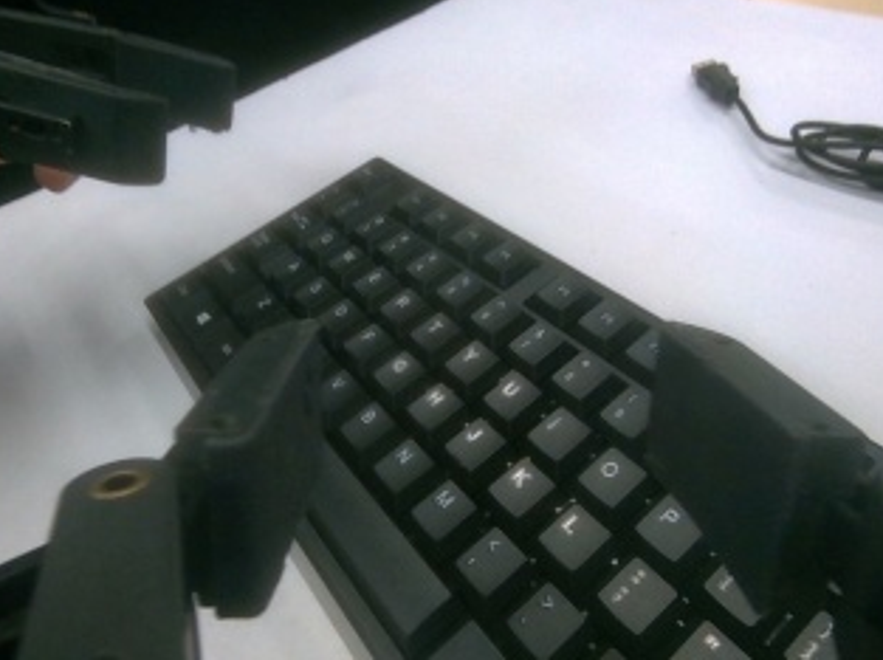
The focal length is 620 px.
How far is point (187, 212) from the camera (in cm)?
33.0
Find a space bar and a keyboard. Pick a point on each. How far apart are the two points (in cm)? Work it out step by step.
Space bar: pixel (407, 596), depth ≈ 15.0 cm
Keyboard: pixel (500, 540), depth ≈ 15.4 cm
Offset in the image plane ≈ 2.6 cm
Depth offset = 15.4 − 15.0 = 0.4 cm
Straight-line distance = √(offset in the image plane² + depth offset²) = √(2.6² + 0.4²) = 2.6 cm
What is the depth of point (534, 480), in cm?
16.2
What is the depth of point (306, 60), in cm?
48.1
